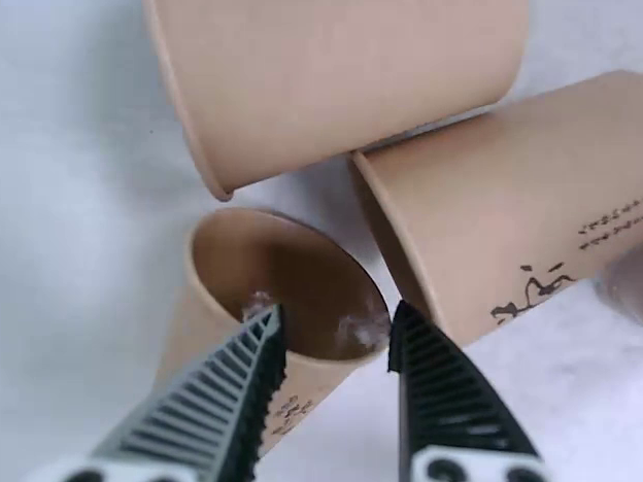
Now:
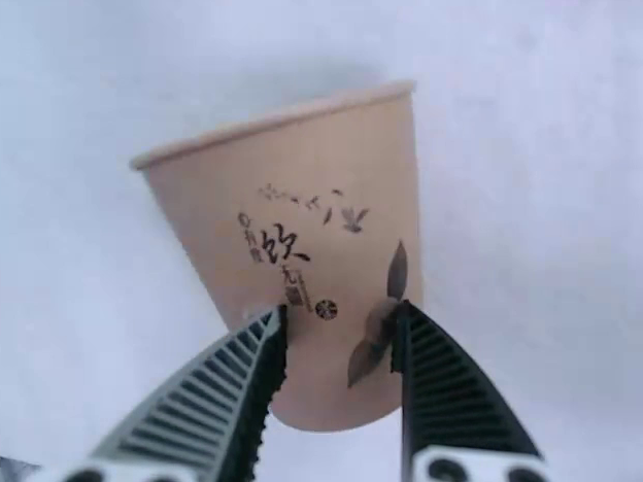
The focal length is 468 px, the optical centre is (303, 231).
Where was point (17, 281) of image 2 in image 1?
out of view
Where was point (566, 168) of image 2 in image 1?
hidden
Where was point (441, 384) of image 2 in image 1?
on the gripper
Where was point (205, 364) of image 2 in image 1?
on the gripper
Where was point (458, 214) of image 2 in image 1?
hidden
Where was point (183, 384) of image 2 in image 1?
on the gripper
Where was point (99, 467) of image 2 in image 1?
on the gripper
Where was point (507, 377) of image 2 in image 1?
hidden
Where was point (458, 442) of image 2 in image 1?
on the gripper
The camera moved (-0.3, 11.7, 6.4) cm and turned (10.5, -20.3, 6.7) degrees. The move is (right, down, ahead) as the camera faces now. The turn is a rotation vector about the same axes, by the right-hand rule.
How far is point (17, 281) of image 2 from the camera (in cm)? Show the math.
In image 1: out of view, so can't triangulate
Estimated depth ≈ 22.0 cm
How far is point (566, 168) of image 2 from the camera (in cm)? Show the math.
In image 1: hidden, so can't triangulate
Estimated depth ≈ 14.5 cm
